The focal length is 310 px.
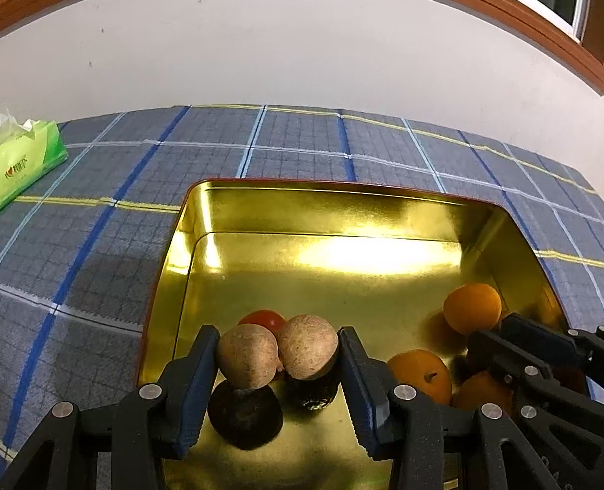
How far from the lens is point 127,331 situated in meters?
0.156

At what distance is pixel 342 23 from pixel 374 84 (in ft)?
0.418

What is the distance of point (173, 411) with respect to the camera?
6.5 centimetres

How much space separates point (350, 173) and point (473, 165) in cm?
19.7

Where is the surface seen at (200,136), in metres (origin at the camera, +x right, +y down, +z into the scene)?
(-0.112, -0.124, 0.317)

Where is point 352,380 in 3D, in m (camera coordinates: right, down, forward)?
(0.016, 0.042, 0.089)

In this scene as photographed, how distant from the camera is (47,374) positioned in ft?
0.408

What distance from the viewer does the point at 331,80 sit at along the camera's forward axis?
1.588 ft

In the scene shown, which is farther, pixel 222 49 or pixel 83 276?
pixel 222 49

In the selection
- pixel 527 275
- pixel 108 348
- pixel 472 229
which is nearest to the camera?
pixel 108 348

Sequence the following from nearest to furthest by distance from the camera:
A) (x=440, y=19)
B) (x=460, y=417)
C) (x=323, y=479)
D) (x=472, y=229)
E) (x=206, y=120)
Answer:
(x=460, y=417) < (x=323, y=479) < (x=472, y=229) < (x=206, y=120) < (x=440, y=19)

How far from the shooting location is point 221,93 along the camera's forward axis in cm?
48.9

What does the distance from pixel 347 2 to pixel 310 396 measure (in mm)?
537

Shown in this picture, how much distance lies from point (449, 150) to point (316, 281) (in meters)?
0.301

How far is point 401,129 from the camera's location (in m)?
0.390

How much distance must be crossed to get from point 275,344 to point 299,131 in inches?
11.55

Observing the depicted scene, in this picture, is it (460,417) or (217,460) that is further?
(217,460)

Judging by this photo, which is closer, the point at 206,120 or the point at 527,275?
the point at 527,275

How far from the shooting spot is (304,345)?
0.333 ft

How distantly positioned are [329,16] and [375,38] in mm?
87

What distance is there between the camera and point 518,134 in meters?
0.548

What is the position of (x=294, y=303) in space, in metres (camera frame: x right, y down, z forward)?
(-0.004, 0.036, 0.184)

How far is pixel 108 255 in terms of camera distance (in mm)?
192
